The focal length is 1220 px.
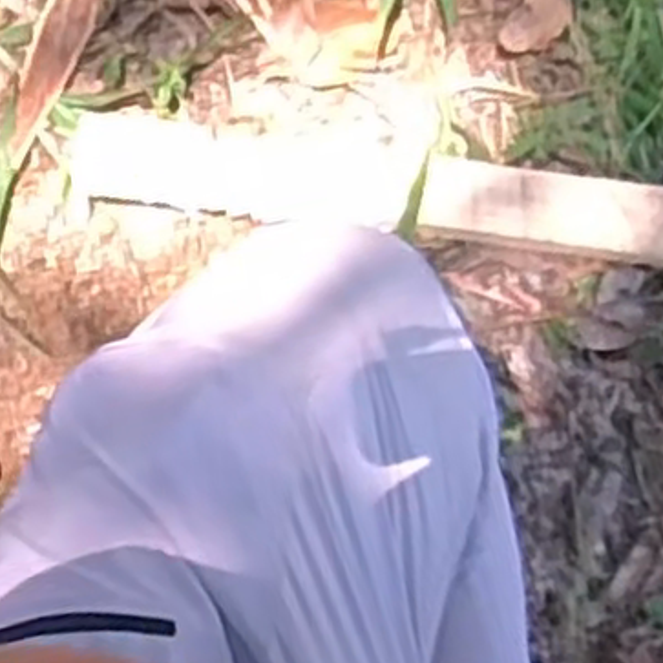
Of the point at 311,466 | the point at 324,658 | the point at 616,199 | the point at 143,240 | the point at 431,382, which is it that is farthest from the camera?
the point at 616,199

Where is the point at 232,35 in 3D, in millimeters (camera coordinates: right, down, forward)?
(-65, -194, 784)

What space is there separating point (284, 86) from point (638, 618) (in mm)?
449

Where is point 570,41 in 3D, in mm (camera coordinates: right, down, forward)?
(165, -200, 836)

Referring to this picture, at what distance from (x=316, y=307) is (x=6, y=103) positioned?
27.6 centimetres

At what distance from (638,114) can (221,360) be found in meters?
0.412

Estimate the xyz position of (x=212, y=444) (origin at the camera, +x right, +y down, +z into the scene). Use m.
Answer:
(-0.053, 0.050, 0.551)

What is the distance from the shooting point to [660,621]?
2.987ft

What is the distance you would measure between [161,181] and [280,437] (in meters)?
0.254

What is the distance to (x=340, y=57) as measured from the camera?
31.17 inches

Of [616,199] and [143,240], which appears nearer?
[143,240]

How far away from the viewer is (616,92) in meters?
0.843

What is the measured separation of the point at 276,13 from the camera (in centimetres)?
78.7

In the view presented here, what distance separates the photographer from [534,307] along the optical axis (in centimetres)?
82.9

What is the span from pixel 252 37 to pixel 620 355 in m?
0.335

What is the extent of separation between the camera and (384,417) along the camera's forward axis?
1.975 feet

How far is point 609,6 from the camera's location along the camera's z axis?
0.837 meters

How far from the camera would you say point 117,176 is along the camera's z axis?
2.477ft

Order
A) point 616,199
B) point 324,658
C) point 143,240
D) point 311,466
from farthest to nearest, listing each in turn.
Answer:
1. point 616,199
2. point 143,240
3. point 311,466
4. point 324,658

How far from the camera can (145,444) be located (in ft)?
1.799

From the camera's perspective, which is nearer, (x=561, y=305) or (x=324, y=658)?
(x=324, y=658)

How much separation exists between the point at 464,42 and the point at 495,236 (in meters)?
0.137

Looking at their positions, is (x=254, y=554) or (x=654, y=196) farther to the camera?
(x=654, y=196)
